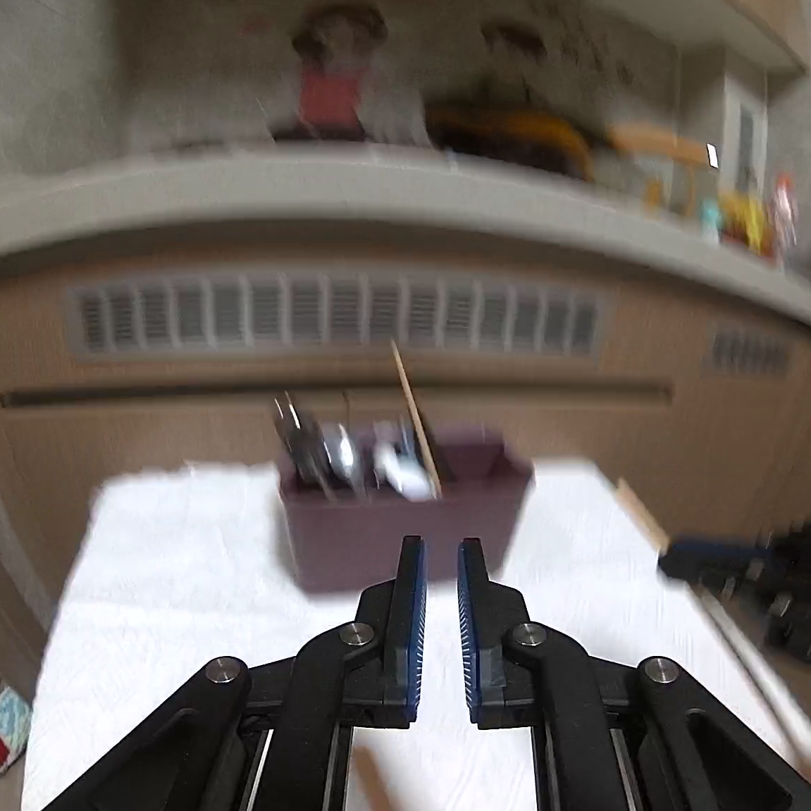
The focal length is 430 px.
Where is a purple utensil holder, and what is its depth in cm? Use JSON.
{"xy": [347, 540], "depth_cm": 29.1}
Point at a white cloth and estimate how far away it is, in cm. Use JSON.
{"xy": [179, 578], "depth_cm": 30.0}
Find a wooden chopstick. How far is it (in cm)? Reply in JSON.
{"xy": [413, 413], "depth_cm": 34.2}
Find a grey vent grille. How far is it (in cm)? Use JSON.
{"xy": [249, 311], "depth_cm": 35.8}
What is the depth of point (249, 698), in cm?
6.2
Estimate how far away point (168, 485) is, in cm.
39.5
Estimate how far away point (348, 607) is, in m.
0.311
